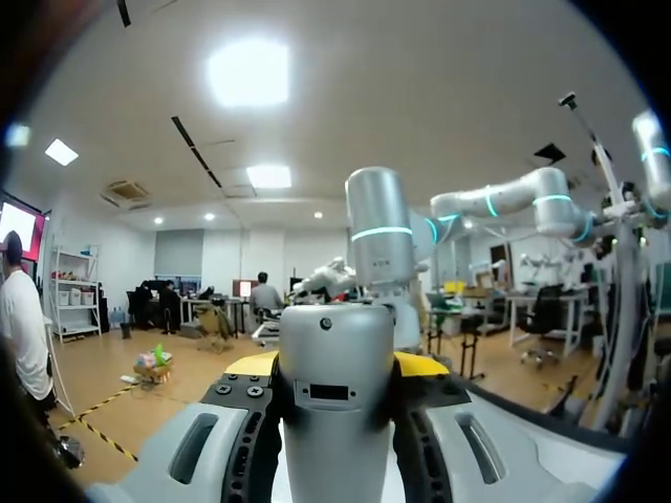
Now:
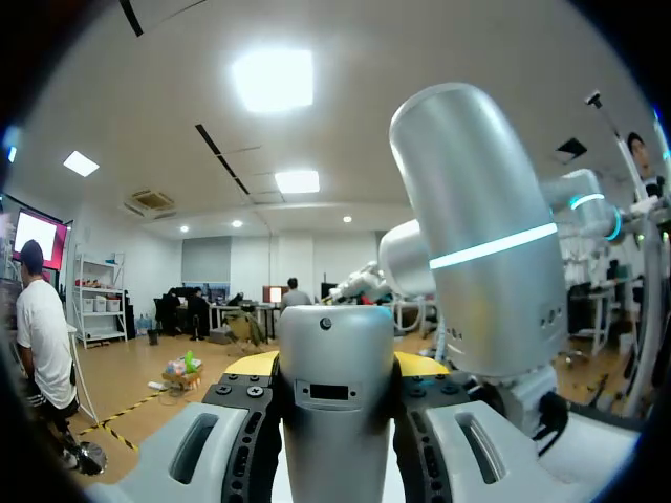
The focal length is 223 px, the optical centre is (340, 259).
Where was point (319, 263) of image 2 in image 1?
[289, 258]
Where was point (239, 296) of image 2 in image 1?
[210, 289]
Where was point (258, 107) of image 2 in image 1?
[233, 101]
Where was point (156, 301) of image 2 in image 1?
[129, 294]
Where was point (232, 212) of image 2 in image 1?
[205, 205]
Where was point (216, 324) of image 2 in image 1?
[187, 318]
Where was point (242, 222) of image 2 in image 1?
[215, 215]
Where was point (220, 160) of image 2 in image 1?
[194, 153]
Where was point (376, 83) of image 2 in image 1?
[351, 81]
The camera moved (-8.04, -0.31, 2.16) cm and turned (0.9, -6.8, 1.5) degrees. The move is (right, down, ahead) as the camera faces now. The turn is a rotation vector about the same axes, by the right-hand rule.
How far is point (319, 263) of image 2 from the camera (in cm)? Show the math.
Match in image 1: (289, 258)
Lens distortion: small
Without the rotation = (289, 258) rotated by (-0.9, 6.8, -1.5) degrees = (316, 262)
Disparity in x = 316 - 319 = -3 px, too small to triangulate
Depth by eye: about 486.4 cm
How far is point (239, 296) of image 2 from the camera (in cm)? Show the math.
Match in image 1: (210, 289)
Lens distortion: too large to triangulate
Depth by eye: about 451.6 cm
